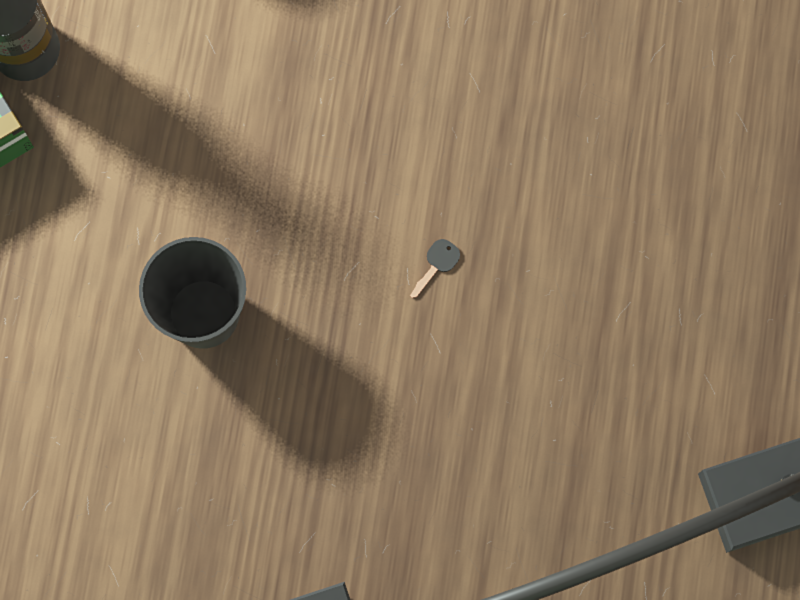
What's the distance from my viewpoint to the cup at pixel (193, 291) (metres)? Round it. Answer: 1.7
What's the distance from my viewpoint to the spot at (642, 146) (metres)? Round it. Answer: 1.8
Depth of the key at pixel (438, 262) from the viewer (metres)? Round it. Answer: 1.7
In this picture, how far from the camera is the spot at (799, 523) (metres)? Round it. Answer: 1.7
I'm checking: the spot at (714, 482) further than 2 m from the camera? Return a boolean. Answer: false
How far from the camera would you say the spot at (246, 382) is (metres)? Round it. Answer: 1.7
